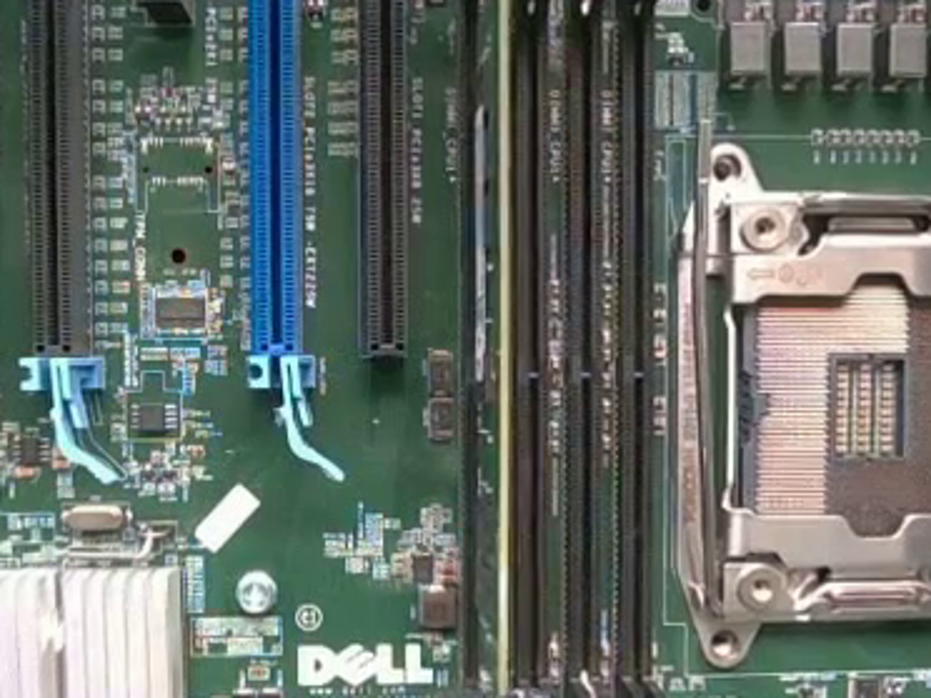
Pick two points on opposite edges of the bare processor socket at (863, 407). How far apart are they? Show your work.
Actual size ≈ 8.4 cm
Endpoints: (858, 194), (870, 622)
Size in pixels = √((870 − 858)² + (622 − 194)²) = 428 px
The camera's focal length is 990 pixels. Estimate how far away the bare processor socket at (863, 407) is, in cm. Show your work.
Depth = focal length × actual size ÷ size in pixels = 990 × 8.4 ÷ 428 = 19.4 cm
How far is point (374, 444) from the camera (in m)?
0.193
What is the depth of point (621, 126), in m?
0.190
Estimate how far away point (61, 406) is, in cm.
17.7
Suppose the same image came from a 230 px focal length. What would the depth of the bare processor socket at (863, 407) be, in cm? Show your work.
Depth = focal length × actual size ÷ size in pixels = 230 × 8.4 ÷ 428 = 4.5 cm
